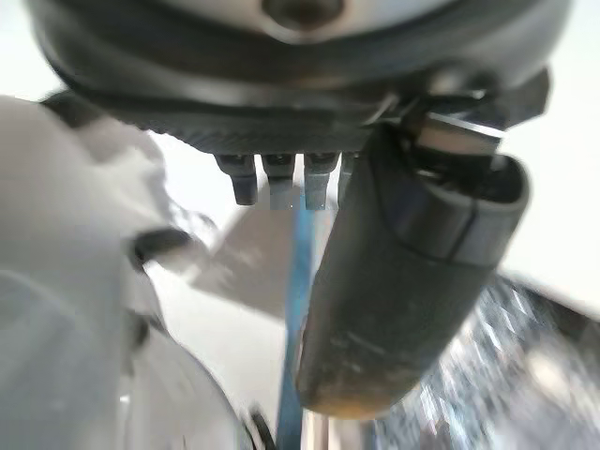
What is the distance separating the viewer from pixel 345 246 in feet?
0.210

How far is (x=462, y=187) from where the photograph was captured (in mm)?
54

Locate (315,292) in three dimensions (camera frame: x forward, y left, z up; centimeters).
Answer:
(8.4, -0.1, -1.6)

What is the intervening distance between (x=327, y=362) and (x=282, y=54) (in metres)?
0.079

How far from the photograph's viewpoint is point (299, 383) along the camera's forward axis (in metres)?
0.108

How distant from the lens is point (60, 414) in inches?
4.66

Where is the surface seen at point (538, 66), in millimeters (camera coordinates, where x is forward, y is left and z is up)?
(54, -44, 33)

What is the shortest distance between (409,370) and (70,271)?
18.6 centimetres

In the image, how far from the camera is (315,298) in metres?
0.083

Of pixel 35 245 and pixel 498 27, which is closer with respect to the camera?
pixel 498 27

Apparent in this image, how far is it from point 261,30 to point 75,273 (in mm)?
184

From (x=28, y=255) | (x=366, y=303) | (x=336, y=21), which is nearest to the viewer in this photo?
(x=336, y=21)

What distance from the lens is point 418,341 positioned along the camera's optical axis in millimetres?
67

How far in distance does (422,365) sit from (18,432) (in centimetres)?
14.3

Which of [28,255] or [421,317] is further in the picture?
[28,255]

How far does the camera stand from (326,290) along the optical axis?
0.075 meters

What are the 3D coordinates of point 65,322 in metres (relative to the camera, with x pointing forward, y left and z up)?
(0.142, 0.125, -0.043)

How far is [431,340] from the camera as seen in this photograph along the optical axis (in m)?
0.067

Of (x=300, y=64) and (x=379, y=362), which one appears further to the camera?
(x=379, y=362)

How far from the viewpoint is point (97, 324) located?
0.526ft

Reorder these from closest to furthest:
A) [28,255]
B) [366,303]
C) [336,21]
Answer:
[336,21] → [366,303] → [28,255]

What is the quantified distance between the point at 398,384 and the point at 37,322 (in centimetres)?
15.7

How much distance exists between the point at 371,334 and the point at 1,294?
15.9cm
